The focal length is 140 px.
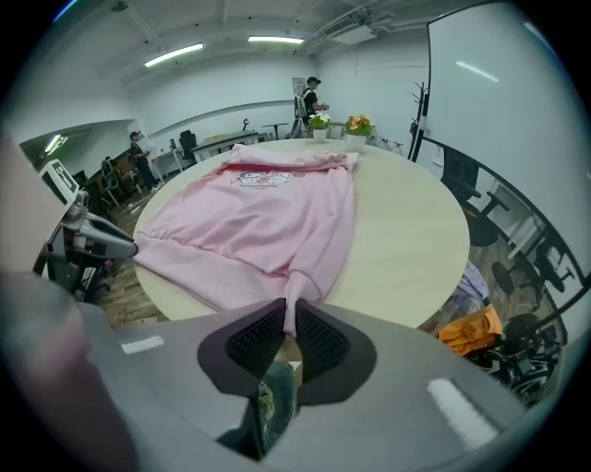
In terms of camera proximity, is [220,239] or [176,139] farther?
[176,139]

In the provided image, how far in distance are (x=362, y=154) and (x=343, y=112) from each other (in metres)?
4.14

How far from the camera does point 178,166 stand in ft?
10.41

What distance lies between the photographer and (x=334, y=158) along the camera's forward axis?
322 mm

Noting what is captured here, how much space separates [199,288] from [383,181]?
400 millimetres

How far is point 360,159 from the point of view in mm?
421

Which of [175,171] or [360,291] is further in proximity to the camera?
[175,171]

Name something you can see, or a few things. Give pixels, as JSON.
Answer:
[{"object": "hem", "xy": [288, 318]}]

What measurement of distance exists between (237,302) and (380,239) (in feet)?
0.60

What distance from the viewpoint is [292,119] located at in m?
3.95

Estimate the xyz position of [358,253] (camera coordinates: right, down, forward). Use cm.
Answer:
(7.7, 2.6, 15.3)

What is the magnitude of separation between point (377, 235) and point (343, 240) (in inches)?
2.30

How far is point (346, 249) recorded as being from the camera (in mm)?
152

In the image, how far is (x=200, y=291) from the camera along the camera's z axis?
119 millimetres

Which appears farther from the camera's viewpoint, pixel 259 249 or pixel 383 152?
pixel 383 152

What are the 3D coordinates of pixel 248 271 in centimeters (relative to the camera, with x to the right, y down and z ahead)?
(-4.3, 3.9, 13.2)

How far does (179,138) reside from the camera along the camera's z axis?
9.837 ft

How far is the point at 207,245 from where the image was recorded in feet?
0.49
